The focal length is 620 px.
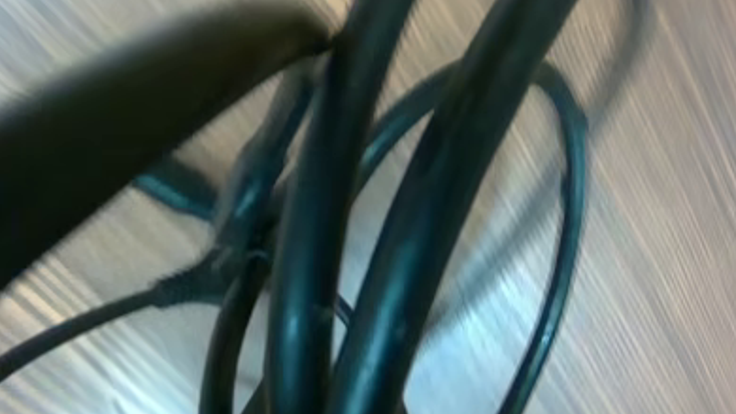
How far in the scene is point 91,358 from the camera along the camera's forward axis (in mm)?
226

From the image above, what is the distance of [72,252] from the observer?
0.677 ft

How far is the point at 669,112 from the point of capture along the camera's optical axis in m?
0.25

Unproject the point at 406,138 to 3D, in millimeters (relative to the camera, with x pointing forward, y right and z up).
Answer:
(219, 13, 24)

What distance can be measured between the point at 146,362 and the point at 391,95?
0.14 metres

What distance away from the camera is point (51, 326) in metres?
0.22

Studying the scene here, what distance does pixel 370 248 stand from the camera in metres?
0.22

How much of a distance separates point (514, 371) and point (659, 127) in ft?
0.41

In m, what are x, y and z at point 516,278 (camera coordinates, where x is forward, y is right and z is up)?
(0.268, 0.062, -0.030)

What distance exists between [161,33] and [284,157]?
55 millimetres

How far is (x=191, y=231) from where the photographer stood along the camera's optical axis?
0.21 metres

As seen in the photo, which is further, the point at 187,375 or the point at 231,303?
the point at 187,375

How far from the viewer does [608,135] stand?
0.820 ft

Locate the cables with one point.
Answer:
(317, 241)

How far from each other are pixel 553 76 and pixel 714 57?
7.0 centimetres

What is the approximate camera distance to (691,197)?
276 mm

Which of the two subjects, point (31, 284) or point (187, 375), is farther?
point (187, 375)

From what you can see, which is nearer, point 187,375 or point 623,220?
point 187,375
